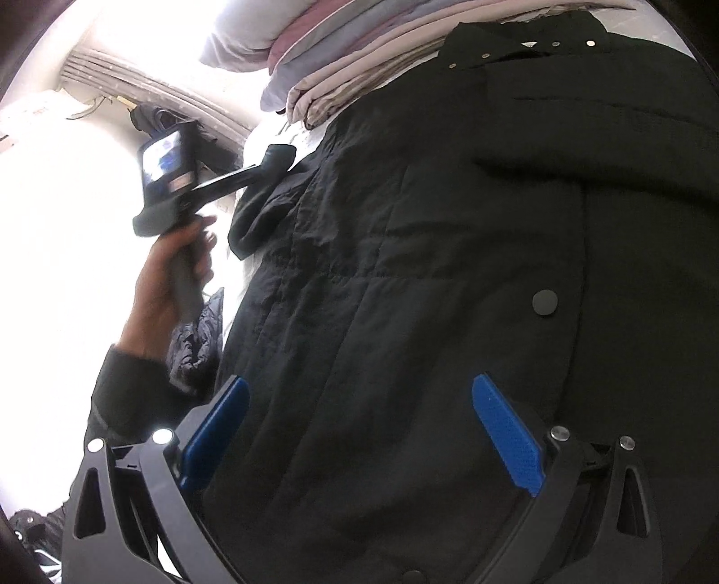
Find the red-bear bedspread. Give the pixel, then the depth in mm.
not in view
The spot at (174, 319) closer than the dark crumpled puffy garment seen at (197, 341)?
yes
